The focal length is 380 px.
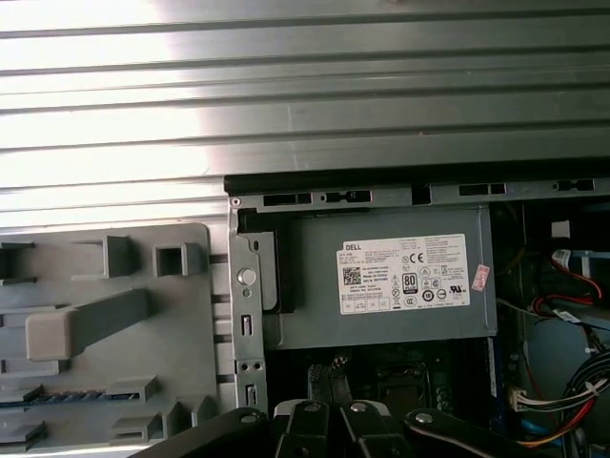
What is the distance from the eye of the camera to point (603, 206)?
0.275 m

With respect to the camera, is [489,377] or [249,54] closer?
[489,377]

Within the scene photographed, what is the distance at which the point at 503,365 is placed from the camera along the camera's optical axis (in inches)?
13.89

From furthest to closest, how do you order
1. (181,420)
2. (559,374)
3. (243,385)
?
1. (559,374)
2. (181,420)
3. (243,385)

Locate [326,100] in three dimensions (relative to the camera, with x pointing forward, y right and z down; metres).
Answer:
(0.385, 0.023, -0.136)

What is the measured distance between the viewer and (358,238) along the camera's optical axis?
22.3cm

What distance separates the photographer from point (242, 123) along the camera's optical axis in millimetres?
383

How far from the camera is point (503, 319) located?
0.364 metres

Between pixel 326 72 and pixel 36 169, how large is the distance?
12.24 inches

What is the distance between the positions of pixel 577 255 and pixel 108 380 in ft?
1.433

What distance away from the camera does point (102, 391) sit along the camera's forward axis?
35.8cm

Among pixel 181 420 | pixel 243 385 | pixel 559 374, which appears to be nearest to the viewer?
pixel 243 385

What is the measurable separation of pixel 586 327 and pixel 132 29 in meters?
0.523

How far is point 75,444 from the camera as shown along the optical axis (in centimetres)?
36.4

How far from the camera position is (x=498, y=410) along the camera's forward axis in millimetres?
337

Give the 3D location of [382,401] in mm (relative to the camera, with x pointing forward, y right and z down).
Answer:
(355, 75, 158)

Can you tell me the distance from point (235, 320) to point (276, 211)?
0.064 m

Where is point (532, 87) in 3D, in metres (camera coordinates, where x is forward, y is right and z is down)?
(0.389, 0.238, -0.153)

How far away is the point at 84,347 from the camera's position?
248mm

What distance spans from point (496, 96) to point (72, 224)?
1.485 feet

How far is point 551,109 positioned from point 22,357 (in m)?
0.585

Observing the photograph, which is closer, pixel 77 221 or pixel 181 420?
pixel 181 420

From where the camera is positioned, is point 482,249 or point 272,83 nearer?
point 482,249
